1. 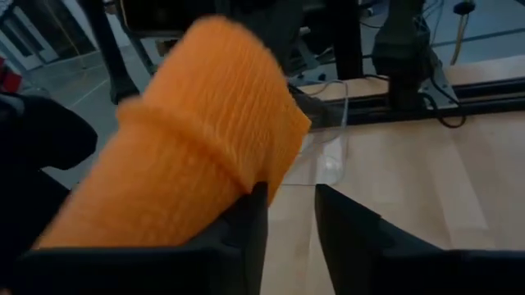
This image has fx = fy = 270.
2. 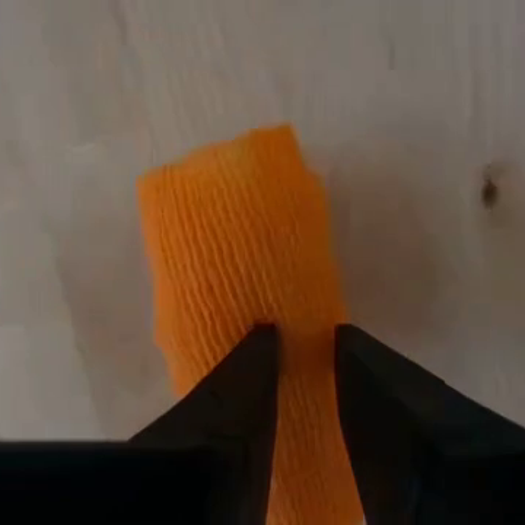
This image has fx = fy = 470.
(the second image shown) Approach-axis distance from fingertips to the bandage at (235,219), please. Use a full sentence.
Measured along the approach axis, the fingertips are short of the bandage at (235,219) by 0.2 inches.
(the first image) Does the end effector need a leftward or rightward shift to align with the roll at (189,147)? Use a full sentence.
The roll at (189,147) lies to the gripper's left.
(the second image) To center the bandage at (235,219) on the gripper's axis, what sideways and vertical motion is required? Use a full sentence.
To face the bandage at (235,219) head-on, the hand should translate 0.6 inches to the left and 1.2 inches up.
